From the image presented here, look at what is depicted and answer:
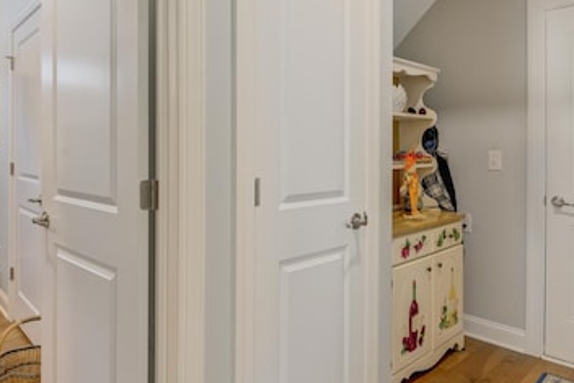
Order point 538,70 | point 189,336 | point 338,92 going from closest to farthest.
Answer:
point 189,336
point 338,92
point 538,70

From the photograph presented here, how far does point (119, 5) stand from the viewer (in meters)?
1.31

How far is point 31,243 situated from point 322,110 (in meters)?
2.02

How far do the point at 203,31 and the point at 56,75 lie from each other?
77 centimetres

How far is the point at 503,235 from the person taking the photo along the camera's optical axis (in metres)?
2.92

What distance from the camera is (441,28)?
3071mm

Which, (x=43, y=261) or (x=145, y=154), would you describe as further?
(x=43, y=261)

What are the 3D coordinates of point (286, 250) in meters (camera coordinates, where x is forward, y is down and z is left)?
(1.56, 0.20, 0.01)

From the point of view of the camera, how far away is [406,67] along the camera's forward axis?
2.65m

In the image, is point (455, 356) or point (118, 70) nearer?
point (118, 70)

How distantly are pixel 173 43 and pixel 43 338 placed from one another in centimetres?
137

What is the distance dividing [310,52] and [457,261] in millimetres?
1752

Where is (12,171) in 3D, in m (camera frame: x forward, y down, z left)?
(2.91, -0.14, 1.88)

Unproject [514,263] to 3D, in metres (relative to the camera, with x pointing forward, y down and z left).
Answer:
(2.89, 0.43, -1.37)

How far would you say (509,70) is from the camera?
9.21 ft

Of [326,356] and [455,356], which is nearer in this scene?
[326,356]

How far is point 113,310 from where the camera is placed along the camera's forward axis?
55.2 inches

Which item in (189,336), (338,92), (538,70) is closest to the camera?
(189,336)

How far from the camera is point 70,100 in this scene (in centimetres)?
157

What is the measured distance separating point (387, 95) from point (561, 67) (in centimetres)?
131

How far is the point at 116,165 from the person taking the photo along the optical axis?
4.43 ft

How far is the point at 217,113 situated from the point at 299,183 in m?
0.43

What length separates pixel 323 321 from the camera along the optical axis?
5.68ft
